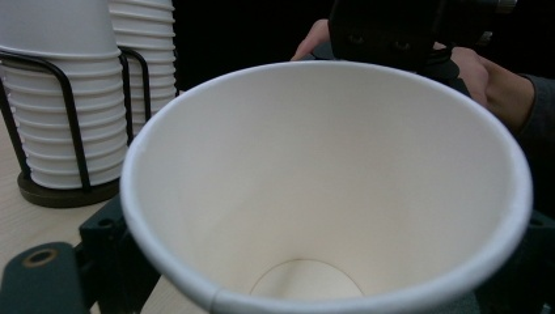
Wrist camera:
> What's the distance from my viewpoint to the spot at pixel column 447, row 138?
8.0 cm
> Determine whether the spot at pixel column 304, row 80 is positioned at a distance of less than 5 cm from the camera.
no
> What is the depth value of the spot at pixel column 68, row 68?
22.1 cm
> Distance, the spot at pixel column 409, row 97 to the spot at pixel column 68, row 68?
24.9 cm
